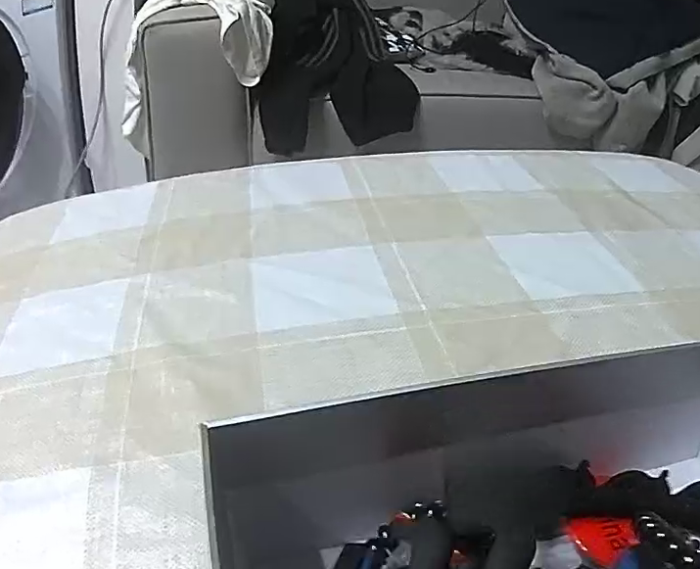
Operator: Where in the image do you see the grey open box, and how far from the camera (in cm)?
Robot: column 459, row 419, 17 cm
